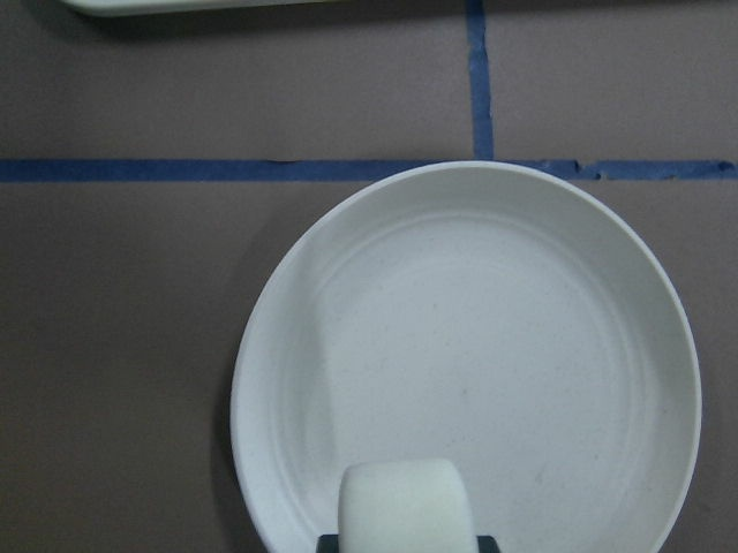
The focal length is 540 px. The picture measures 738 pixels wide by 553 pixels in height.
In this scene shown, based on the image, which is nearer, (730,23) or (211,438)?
(211,438)

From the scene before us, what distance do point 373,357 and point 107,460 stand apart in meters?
0.120

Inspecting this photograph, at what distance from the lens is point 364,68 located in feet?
0.835

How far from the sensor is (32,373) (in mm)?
225

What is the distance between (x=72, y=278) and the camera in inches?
9.08

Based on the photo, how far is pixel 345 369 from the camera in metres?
0.238

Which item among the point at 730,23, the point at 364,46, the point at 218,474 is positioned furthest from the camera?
the point at 730,23

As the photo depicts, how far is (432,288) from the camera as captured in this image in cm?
24.6

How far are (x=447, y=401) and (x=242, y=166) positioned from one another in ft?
0.465

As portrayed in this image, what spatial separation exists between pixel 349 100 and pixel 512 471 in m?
0.187

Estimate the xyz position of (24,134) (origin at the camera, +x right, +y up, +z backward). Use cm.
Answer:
(-15.0, 6.4, -23.3)

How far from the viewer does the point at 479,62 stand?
263 millimetres

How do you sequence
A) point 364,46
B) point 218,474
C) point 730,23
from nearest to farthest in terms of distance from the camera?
point 218,474 < point 364,46 < point 730,23

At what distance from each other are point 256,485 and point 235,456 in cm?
1.5

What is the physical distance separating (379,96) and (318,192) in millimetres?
55

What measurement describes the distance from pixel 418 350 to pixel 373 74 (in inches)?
5.20

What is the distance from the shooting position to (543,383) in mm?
249

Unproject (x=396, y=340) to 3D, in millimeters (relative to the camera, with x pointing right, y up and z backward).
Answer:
(12, -28, -243)

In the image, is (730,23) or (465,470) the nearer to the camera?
(465,470)

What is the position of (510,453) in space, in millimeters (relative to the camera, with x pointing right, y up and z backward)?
(64, -79, -244)

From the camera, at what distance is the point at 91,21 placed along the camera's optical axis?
24.1cm

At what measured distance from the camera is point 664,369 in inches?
9.70
